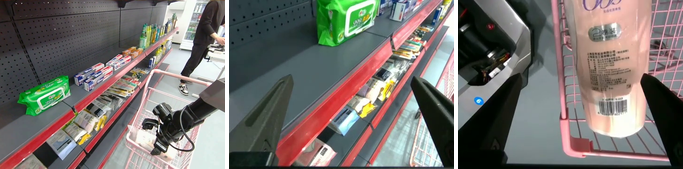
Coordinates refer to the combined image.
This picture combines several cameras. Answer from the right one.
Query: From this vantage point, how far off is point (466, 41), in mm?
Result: 656 millimetres
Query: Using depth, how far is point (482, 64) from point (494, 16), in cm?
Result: 30.4 centimetres
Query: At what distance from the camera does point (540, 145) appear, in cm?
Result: 117.8 centimetres
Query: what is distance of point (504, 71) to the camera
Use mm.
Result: 702 millimetres
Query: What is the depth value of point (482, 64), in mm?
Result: 800 millimetres
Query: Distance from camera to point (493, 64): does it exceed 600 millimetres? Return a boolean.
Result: true
